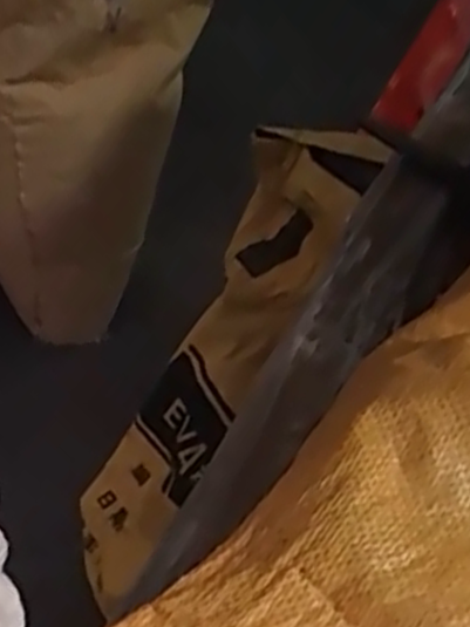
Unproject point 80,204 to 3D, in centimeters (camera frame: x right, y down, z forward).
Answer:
(-23.5, -16.4, 141.5)

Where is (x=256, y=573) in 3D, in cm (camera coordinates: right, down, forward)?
(0.7, 9.2, 32.0)

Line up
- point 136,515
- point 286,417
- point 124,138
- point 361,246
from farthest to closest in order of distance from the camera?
point 124,138, point 136,515, point 361,246, point 286,417

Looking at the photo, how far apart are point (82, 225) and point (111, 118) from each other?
7.00 inches

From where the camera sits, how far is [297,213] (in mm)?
967

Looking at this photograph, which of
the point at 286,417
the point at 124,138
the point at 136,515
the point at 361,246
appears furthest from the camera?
the point at 124,138

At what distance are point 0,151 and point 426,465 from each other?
3.640 ft

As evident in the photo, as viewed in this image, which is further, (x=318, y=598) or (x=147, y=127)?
(x=147, y=127)

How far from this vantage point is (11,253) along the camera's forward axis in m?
1.43

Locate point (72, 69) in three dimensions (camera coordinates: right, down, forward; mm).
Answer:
(-220, -328, 1272)

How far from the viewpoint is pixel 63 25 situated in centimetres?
122.1

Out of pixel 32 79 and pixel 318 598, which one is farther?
pixel 32 79

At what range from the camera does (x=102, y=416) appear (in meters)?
1.48

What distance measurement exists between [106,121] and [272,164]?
1.390ft

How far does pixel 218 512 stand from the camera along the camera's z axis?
37.7cm

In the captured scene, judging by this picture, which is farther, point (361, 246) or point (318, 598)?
point (361, 246)

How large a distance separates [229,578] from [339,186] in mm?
625

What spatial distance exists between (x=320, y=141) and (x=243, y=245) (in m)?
0.14

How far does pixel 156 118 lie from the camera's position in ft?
4.45

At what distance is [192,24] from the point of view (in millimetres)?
1377

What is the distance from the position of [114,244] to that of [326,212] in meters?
0.64

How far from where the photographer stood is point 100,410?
4.903 ft

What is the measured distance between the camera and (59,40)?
123.9 centimetres
